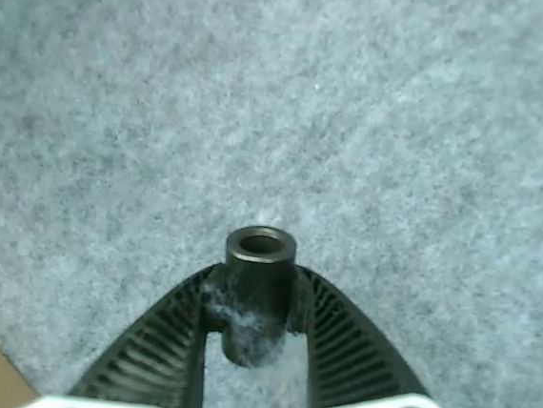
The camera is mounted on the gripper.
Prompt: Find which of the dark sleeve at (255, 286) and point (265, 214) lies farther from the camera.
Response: Point (265, 214).

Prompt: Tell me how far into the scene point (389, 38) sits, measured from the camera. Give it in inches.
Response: 5.4 in.

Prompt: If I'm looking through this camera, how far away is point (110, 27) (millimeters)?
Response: 166 mm.

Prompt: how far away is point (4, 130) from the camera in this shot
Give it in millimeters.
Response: 183 mm.

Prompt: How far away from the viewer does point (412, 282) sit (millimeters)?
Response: 138 mm.

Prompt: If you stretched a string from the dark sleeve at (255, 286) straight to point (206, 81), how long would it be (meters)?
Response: 0.084 m.

